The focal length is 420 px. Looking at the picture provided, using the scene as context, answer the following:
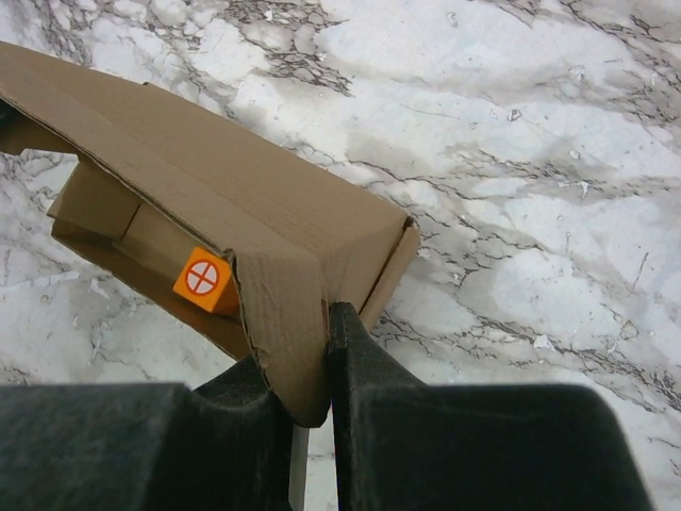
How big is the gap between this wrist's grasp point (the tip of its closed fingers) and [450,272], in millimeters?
112

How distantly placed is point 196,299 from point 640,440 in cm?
23.6

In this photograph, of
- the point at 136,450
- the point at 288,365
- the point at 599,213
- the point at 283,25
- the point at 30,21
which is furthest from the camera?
the point at 30,21

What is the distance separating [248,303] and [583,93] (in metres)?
0.252

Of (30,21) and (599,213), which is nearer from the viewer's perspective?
(599,213)

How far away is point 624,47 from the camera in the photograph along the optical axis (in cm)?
24.6

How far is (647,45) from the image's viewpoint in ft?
0.801

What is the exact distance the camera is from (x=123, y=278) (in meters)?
0.245

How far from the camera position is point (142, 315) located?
0.870 feet

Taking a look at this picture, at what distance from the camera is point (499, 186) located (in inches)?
9.54

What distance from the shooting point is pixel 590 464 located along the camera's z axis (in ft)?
0.099

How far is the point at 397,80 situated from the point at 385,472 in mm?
272

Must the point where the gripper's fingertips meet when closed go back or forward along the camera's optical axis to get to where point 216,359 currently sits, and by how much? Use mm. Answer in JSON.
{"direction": "forward", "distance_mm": 102}

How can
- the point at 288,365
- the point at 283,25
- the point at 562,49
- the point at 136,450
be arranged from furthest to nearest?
the point at 283,25 > the point at 562,49 > the point at 288,365 > the point at 136,450

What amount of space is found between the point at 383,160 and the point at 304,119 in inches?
2.38

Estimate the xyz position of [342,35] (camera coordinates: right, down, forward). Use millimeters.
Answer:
(0, -150, 282)

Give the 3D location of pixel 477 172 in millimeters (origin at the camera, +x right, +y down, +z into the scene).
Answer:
(79, -50, 246)

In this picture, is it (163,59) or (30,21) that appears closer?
(163,59)

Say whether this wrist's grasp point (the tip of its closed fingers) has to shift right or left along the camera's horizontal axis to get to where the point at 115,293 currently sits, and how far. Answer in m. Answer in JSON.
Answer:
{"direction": "left", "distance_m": 0.142}

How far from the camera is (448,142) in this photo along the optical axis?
0.253 meters

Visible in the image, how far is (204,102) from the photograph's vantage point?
0.290 metres

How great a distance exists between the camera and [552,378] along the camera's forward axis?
0.711 ft

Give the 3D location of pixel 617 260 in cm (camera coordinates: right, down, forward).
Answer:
(14.8, 0.2, 22.3)

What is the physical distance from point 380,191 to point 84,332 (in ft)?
0.693

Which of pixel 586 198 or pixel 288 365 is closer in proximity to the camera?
pixel 288 365

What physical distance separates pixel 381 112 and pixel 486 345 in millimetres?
154

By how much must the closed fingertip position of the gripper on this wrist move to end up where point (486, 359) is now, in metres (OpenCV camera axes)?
(0.084, 0.036, 0.075)
